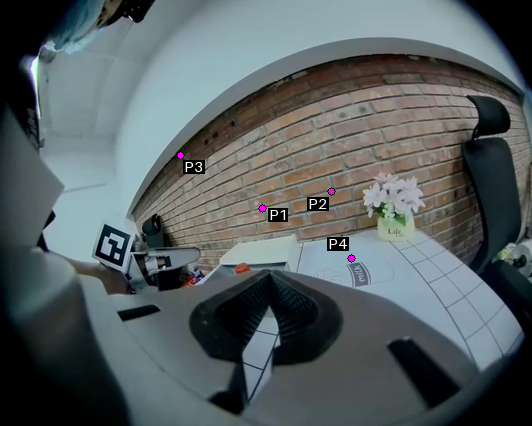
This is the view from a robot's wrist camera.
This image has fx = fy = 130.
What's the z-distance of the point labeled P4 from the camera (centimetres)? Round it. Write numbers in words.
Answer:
Thirty-one centimetres
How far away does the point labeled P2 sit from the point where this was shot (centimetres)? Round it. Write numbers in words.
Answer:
Forty-four centimetres
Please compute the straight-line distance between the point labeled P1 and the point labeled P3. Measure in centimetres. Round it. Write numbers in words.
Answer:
Seventy centimetres
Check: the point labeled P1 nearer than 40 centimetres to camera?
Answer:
No
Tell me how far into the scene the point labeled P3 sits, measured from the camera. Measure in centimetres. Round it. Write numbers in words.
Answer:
Seventy-one centimetres
